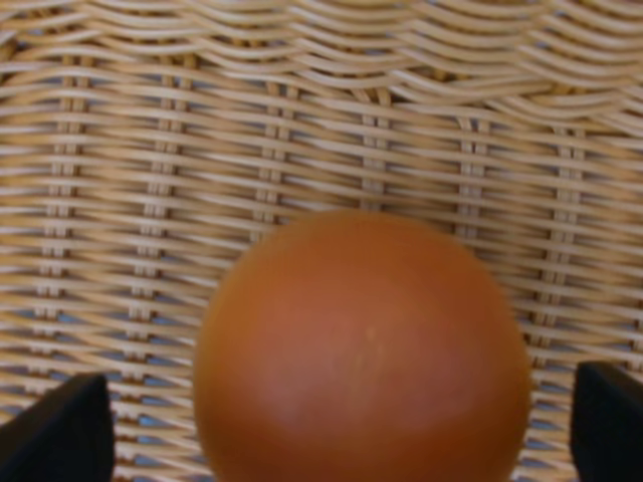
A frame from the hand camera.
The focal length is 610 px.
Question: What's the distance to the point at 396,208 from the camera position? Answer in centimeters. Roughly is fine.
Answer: About 16 centimeters from the camera.

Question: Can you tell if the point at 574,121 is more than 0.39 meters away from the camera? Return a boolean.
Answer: false

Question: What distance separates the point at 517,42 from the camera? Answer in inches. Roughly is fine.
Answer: It's roughly 6 inches from the lens.

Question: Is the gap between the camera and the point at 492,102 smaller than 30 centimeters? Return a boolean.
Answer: true

